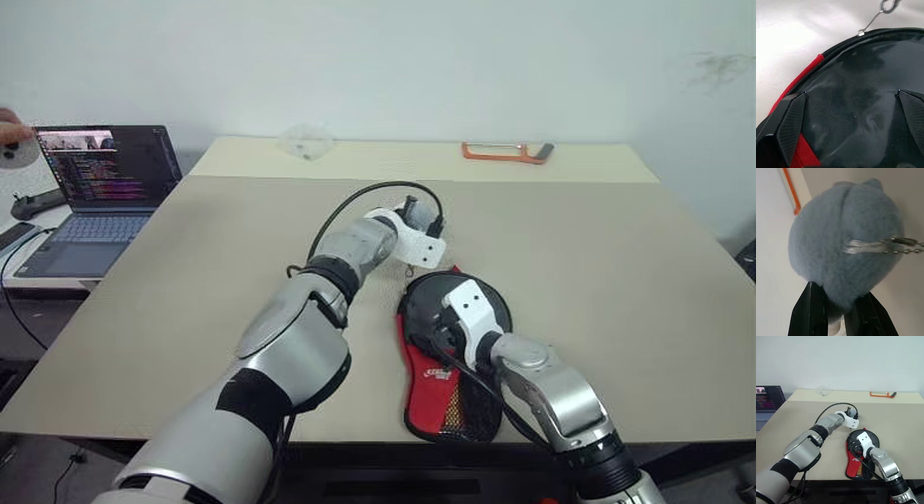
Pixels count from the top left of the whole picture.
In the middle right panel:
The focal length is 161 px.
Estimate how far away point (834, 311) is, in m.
0.07
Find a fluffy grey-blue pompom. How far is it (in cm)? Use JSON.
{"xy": [845, 239], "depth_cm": 6.7}
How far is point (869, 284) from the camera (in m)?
0.07
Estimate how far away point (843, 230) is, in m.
0.07
